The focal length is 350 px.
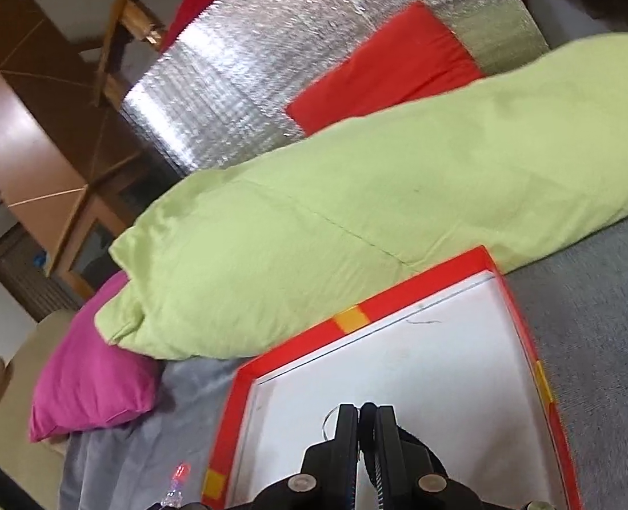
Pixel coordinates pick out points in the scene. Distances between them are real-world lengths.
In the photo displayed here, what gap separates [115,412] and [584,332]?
0.620m

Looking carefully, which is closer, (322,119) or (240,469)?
(240,469)

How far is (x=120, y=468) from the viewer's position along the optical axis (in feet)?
1.570

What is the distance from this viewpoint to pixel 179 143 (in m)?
0.888

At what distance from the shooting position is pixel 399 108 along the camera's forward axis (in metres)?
0.270

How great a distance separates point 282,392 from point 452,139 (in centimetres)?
25.8

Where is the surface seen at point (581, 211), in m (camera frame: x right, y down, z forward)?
(0.180, -0.040, 0.190)

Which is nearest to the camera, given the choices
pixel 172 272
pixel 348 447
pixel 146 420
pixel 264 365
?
pixel 348 447

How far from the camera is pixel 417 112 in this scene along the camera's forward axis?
26.0cm

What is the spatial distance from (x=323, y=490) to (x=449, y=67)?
0.738 meters

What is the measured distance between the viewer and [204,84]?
0.793 meters

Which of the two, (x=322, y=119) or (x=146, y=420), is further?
(x=322, y=119)

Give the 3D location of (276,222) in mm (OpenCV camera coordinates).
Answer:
(-32, -28, 299)

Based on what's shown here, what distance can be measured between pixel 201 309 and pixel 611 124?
0.391 meters

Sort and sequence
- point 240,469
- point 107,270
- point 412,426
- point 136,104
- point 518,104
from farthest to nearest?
point 107,270, point 136,104, point 240,469, point 518,104, point 412,426

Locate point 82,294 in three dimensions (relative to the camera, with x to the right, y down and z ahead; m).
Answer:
(-0.787, 0.090, 0.993)

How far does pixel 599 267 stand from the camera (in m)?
0.175

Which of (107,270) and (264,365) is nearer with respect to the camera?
(264,365)

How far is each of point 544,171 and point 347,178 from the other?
0.148 m

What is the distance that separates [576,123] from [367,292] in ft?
0.692

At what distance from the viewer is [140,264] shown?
437 mm

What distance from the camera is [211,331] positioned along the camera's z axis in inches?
13.80

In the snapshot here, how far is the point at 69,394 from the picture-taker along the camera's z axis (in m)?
0.496
